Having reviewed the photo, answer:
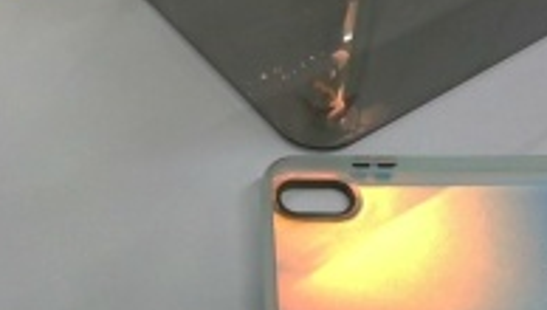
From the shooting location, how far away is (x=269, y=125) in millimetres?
259

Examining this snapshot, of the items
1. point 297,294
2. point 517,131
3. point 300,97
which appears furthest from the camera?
point 517,131

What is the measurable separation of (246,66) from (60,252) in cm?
10.3

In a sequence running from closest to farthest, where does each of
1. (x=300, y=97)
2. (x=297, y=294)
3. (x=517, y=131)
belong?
1. (x=297, y=294)
2. (x=300, y=97)
3. (x=517, y=131)

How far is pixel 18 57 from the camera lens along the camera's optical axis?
285 mm

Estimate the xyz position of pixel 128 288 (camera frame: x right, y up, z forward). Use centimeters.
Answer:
(-5.0, -4.6, 20.8)

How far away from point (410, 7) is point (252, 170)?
0.085m

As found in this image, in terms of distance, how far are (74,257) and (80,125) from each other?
0.217 feet

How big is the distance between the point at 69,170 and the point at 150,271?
0.195 feet

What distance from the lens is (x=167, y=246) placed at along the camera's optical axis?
0.219 m

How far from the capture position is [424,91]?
0.259 m

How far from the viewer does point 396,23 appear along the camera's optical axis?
0.215 m

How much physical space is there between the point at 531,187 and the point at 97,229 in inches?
6.43

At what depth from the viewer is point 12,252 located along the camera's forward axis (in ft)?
0.709

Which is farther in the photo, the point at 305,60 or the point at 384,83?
the point at 384,83

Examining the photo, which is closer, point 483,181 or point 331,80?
point 331,80

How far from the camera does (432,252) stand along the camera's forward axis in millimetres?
221

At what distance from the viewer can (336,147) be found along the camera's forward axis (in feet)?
0.828

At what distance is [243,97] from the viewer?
0.270 m

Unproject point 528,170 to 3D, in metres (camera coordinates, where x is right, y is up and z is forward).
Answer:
(0.097, -0.006, 0.247)

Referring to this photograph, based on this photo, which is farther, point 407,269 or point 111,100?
point 111,100

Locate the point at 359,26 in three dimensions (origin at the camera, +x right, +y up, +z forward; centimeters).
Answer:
(2.8, 4.3, 20.4)

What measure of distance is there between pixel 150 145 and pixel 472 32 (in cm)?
13.8
